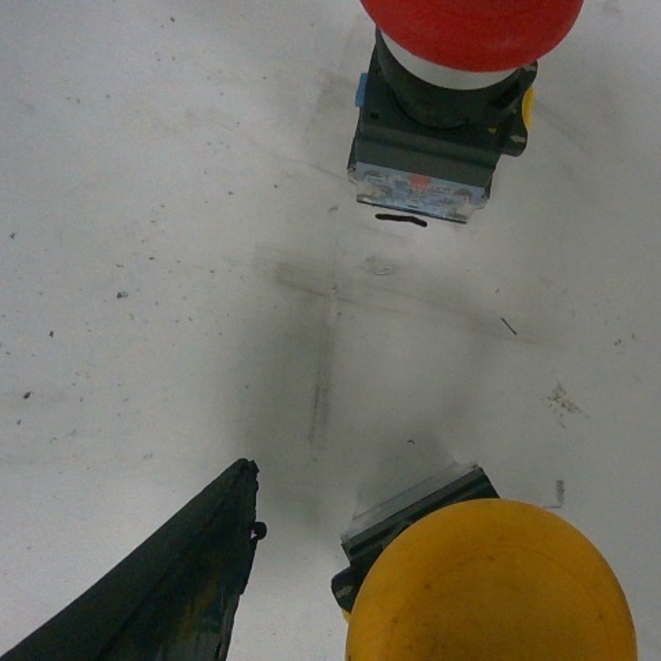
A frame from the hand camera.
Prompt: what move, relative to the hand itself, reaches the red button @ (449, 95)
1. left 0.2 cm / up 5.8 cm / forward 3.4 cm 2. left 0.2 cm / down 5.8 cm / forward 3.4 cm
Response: 1

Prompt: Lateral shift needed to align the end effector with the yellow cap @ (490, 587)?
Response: right 0.2 cm

